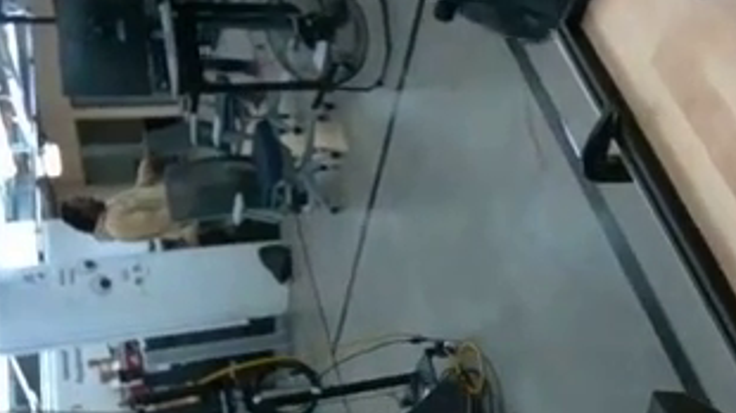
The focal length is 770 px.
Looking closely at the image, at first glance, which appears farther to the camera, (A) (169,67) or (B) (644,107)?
(A) (169,67)

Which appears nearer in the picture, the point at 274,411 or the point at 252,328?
the point at 274,411

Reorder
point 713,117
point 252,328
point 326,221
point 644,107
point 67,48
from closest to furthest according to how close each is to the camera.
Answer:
point 713,117 < point 644,107 < point 67,48 < point 326,221 < point 252,328

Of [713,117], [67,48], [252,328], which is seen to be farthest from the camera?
[252,328]

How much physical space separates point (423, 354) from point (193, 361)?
9.809ft

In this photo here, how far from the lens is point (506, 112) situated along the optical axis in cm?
286.6

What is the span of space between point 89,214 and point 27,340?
3.648 ft

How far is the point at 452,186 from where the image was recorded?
3.406 m

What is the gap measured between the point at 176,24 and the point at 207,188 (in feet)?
3.996

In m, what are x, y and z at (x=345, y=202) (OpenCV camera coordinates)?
(-0.128, -0.014, 5.034)

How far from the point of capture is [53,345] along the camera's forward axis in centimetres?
556.2

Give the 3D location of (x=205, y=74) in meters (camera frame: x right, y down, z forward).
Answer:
(-0.857, -0.700, 4.434)

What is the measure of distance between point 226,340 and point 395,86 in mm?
2899

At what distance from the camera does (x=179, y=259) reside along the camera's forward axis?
575.4cm

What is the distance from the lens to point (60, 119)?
495.0 cm

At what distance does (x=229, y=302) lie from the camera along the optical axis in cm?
591.6

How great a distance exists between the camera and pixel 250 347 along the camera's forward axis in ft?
20.085

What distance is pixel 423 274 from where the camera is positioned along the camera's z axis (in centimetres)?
382.0

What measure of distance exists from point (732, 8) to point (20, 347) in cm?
561.8

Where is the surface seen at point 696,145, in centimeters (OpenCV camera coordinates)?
(27.8, -5.3, 62.6)

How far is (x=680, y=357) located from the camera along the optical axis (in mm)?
1973

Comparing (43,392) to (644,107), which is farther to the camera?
(43,392)

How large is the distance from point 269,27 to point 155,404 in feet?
7.179
